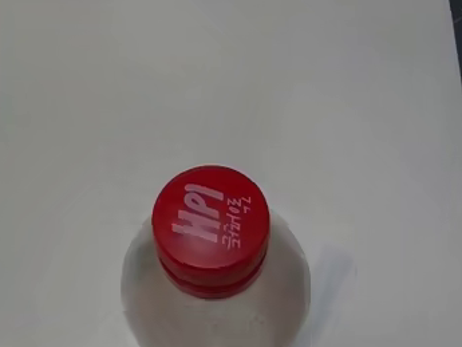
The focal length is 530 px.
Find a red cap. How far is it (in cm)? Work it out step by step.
Location: (208, 232)
Opposite edges: (210, 165), (210, 296)
Size in the image = 296 - 165 = 131 px
Real size ≈ 3.6 cm
Distance from the camera = focal length × real size / size in the image = 530 × 3.6 / 131 = 14.6 cm
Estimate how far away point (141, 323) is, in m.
0.18
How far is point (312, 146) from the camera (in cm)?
37.0
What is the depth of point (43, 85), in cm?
41.6
